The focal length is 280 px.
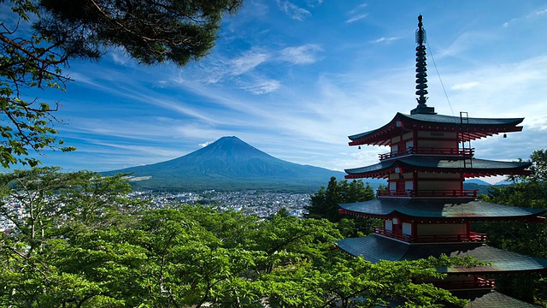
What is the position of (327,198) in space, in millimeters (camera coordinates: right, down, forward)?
(5646, 4579, 28781)

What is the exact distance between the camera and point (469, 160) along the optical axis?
11414 millimetres

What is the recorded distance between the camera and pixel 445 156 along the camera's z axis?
11516 millimetres

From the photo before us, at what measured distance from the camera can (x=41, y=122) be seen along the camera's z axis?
391 cm

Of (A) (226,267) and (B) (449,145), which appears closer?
(A) (226,267)

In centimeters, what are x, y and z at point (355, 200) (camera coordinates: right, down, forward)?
(895, 505, 3002)

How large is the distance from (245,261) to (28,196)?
12585 mm

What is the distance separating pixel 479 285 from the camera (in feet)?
32.5

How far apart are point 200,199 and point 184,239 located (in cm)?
6536

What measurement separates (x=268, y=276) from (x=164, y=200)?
161ft

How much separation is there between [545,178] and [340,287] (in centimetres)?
2063

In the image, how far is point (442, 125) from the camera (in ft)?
36.8

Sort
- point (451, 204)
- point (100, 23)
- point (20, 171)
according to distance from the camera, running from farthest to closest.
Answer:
point (20, 171), point (451, 204), point (100, 23)

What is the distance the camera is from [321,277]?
613cm

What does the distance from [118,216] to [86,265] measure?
25.7 feet

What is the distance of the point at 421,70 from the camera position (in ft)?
43.8

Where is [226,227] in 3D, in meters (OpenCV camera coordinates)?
(-2.71, 4.17, 15.79)

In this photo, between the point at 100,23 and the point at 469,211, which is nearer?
the point at 100,23

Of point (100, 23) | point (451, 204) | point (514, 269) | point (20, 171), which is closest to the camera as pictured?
point (100, 23)

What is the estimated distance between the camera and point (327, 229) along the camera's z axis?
1156 centimetres

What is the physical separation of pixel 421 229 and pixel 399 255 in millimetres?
1550

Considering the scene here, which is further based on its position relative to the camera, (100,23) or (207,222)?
(207,222)

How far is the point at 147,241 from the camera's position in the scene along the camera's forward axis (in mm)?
7820
